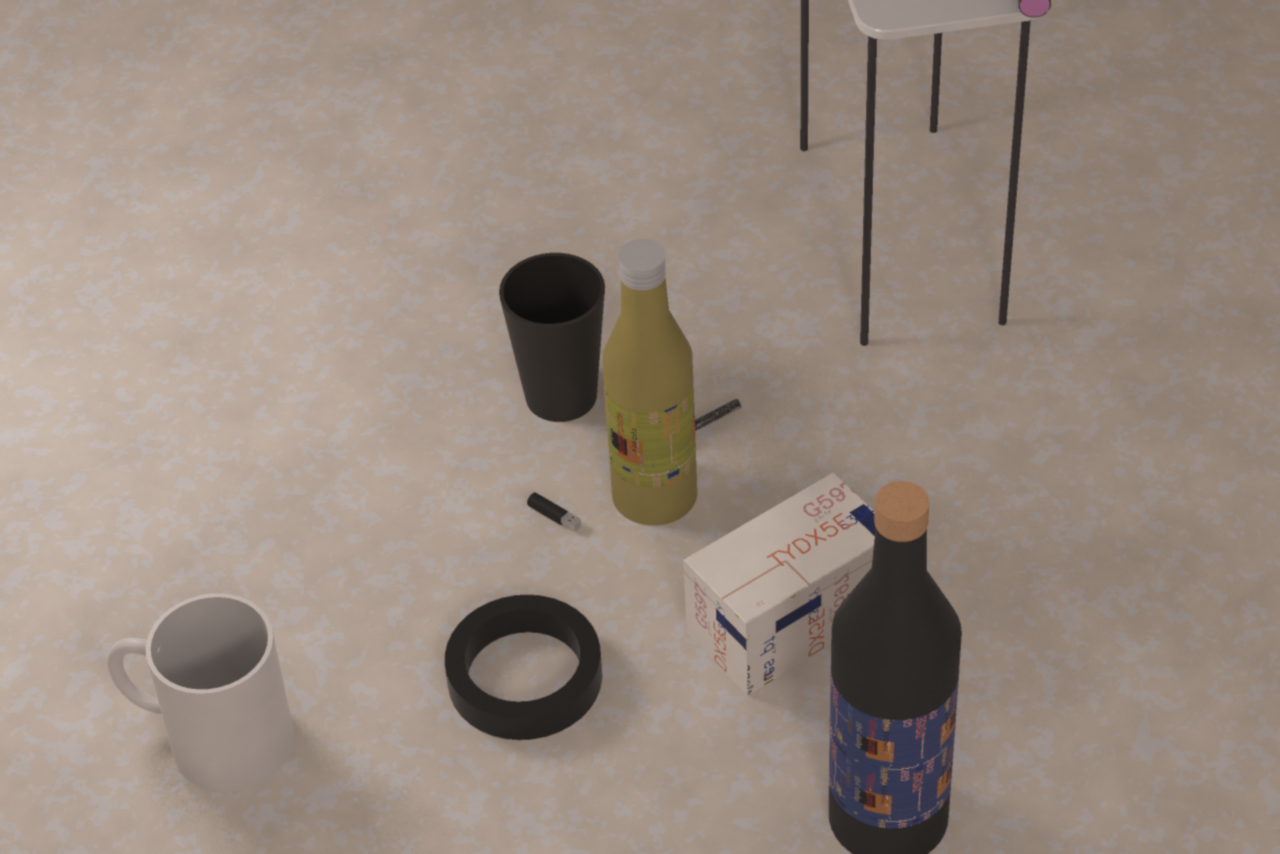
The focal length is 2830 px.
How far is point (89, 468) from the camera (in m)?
2.017
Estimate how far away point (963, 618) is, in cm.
189.4
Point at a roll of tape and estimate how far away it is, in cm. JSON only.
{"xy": [531, 712], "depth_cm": 182.5}
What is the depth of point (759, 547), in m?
1.842
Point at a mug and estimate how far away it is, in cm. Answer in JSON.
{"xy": [220, 720], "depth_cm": 176.6}
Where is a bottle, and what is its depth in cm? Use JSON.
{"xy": [649, 396], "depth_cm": 186.4}
